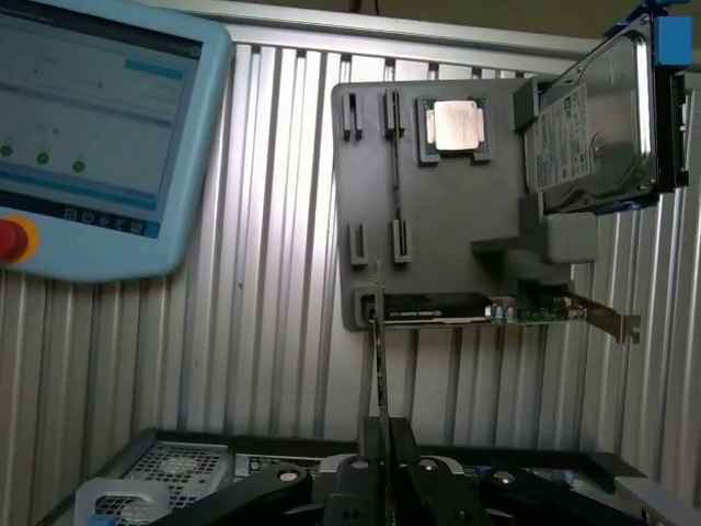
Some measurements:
Input: Verify: the grey holder @ [438, 219] has smaller depth from the camera than the boxy drive @ [592, 130].
A) No
B) Yes
Output: A
Input: Verify: pixel [340, 509] has smaller depth from the camera than the teach pendant @ [98, 130].
A) Yes
B) No
Output: A
Input: What's the camera depth reading for the slatted bench @ [275, 330]?
A) 38.2 centimeters
B) 20.3 centimeters
Output: A
Input: Tell me the distance between the camera and the silver processor chip @ [454, 122].
A) 62.0 centimeters
B) 176.9 centimeters
C) 36.7 centimeters
D) 104.7 centimeters
Output: C
Input: Report the depth value at pixel [279, 375].
A) 38.2 centimeters
B) 18.4 centimeters
Output: A
Input: depth from camera for pixel [426, 260]
A) 37.9 centimeters
B) 24.9 centimeters
C) 16.4 centimeters
Output: A
Input: Pixel [150, 273] — depth?
A) 73.8 centimeters
B) 49.9 centimeters
C) 33.8 centimeters
Output: C
